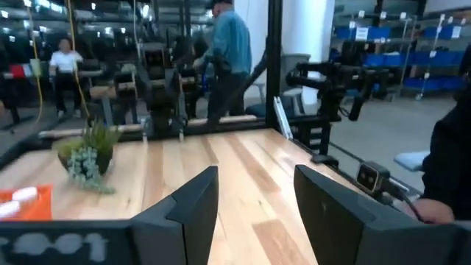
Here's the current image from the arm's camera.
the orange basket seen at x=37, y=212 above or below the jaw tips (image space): below
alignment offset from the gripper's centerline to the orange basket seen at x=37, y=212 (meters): left by 0.289, down by 0.158
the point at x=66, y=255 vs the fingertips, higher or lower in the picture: lower
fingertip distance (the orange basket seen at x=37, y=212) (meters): 0.373
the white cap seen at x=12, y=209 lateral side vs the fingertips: left
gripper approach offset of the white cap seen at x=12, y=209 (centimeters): 15.3
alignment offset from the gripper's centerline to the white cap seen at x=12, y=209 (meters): left by 0.298, down by 0.136
